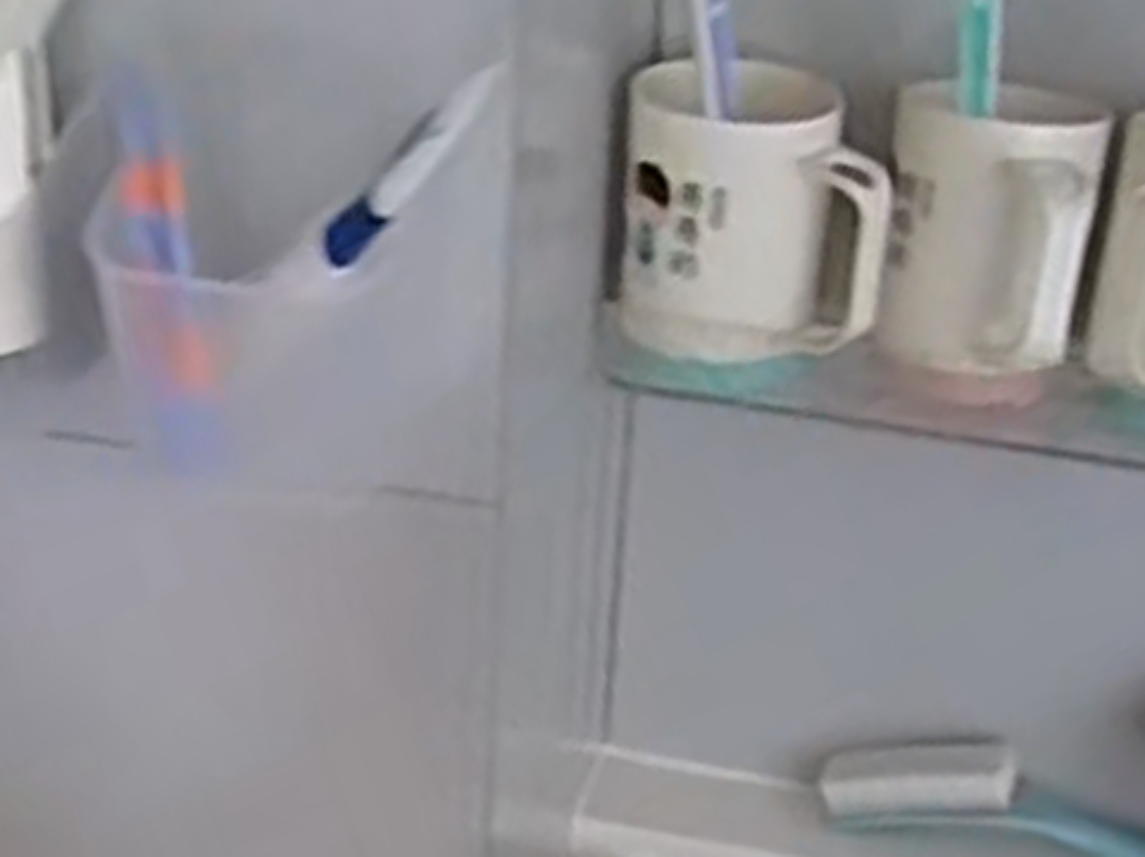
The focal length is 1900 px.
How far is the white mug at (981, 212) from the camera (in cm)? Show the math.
Edges: (1010, 82), (1008, 379)
Physical span ≈ 11.8 cm
Apparent span = sqrt((1010 - 1008)^2 + (379 - 82)^2) = 297 px
Distance = focal length * physical span / apparent span = 1900 * 11.8 / 297 = 75.5 cm
